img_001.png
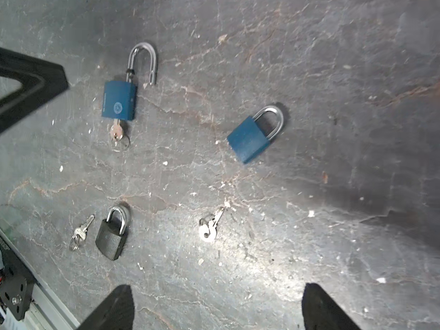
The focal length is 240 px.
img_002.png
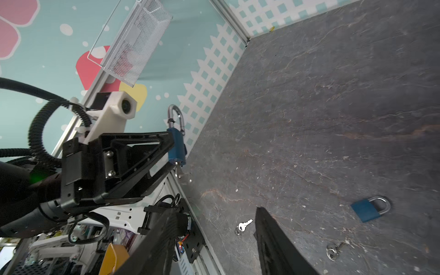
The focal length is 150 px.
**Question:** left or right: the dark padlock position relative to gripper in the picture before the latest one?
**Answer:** left

